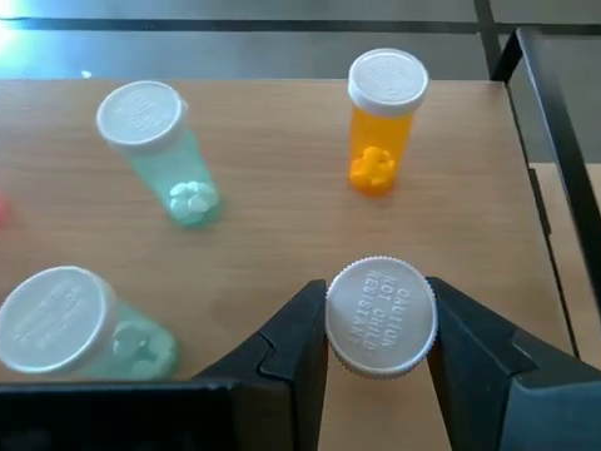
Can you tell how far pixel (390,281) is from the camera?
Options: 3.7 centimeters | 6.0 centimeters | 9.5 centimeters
9.5 centimeters
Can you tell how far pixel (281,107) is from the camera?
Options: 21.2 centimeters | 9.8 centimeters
21.2 centimeters
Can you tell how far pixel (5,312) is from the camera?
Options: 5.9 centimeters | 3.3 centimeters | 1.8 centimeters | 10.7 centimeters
10.7 centimeters
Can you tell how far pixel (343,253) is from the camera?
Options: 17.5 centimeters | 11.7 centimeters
17.5 centimeters
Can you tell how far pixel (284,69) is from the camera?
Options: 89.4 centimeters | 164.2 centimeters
164.2 centimeters
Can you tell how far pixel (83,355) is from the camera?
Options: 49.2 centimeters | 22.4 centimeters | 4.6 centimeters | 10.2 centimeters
10.2 centimeters
